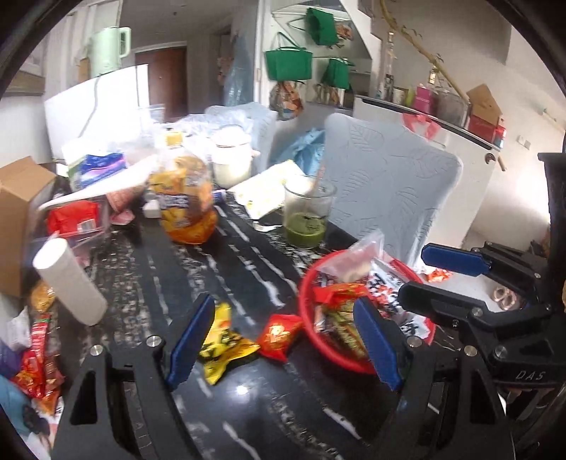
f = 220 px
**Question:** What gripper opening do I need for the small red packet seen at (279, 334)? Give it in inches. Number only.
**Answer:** 1.4

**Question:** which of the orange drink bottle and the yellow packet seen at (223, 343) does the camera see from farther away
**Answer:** orange drink bottle

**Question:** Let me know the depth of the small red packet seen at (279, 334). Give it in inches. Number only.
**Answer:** 8.8

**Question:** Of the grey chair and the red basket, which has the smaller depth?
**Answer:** red basket

